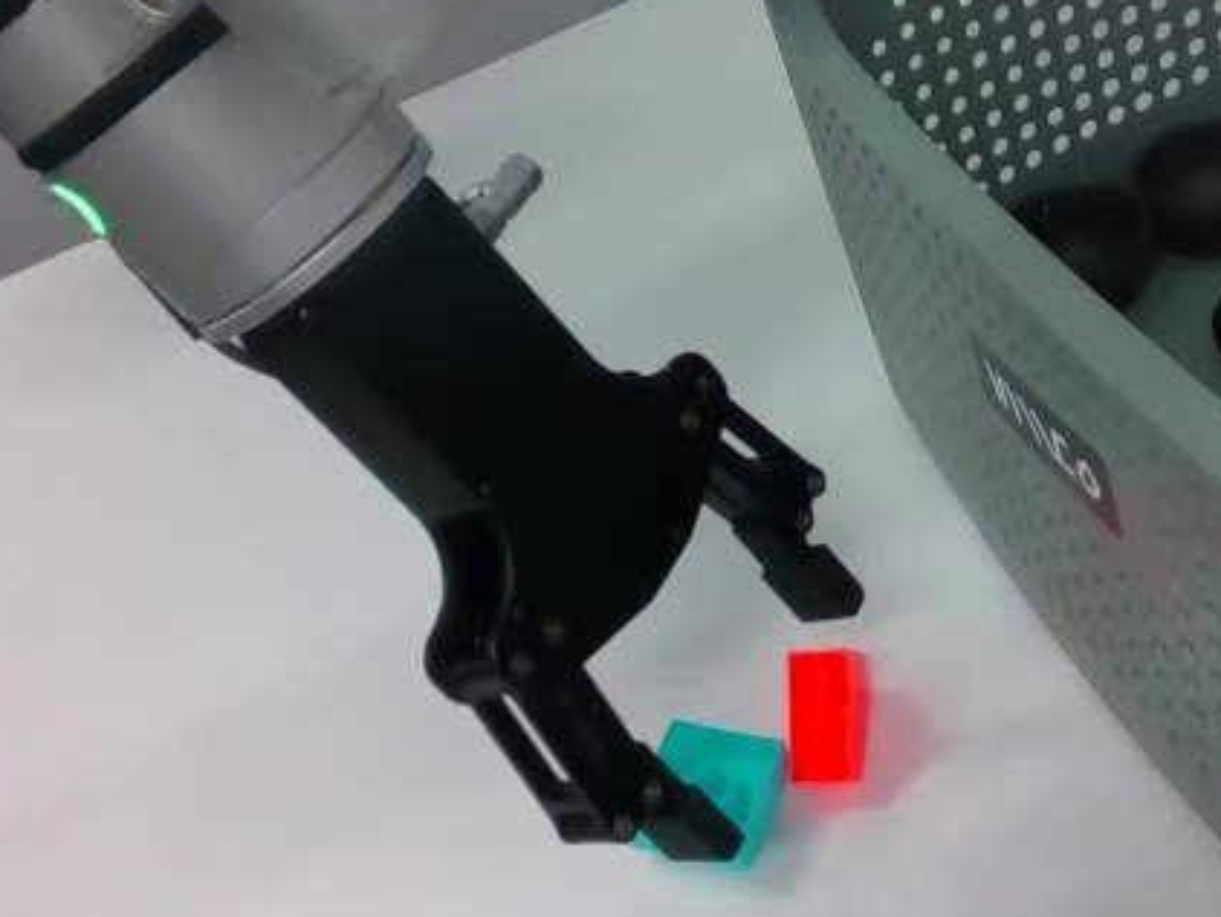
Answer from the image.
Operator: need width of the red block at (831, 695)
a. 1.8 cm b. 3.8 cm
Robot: a.
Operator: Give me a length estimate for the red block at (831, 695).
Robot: 3.0 cm.
